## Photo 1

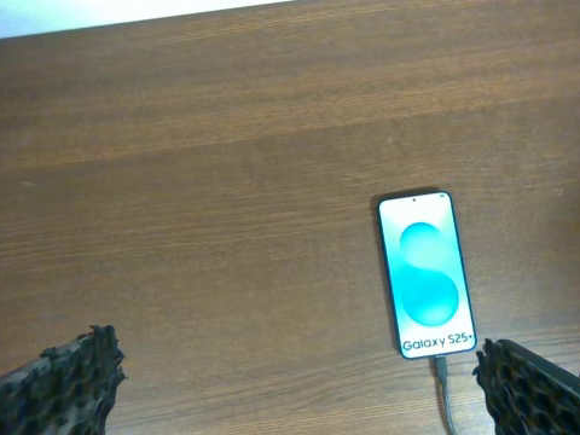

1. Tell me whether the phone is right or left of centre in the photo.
right
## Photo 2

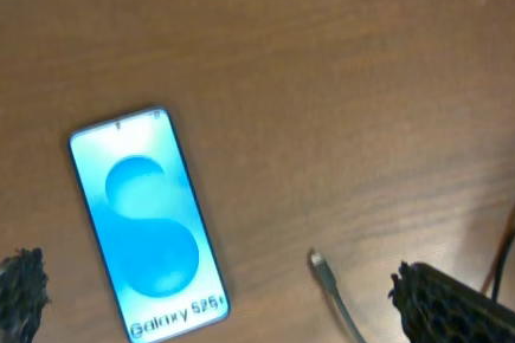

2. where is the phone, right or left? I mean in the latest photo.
left
